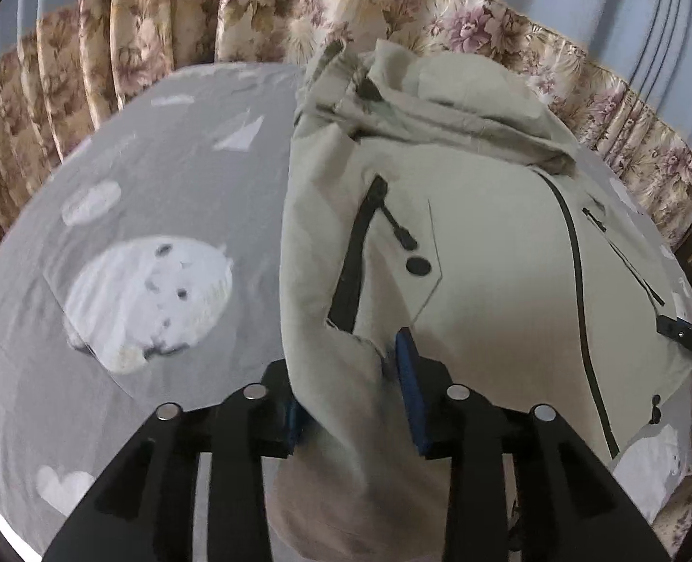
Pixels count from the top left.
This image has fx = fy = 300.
[INFO] lens-to-spot at (x=504, y=152) distance (cm): 25
[INFO] lens-to-spot at (x=211, y=172) distance (cm): 21
[INFO] the spot at (x=148, y=74) camera range (cm): 39
[INFO] the spot at (x=501, y=213) distance from viewpoint (cm): 18
[INFO] sensor-to-spot at (x=453, y=269) distance (cm): 16
[INFO] the spot at (x=246, y=232) depth value (cm): 18
[INFO] the spot at (x=367, y=187) observed depth (cm): 19
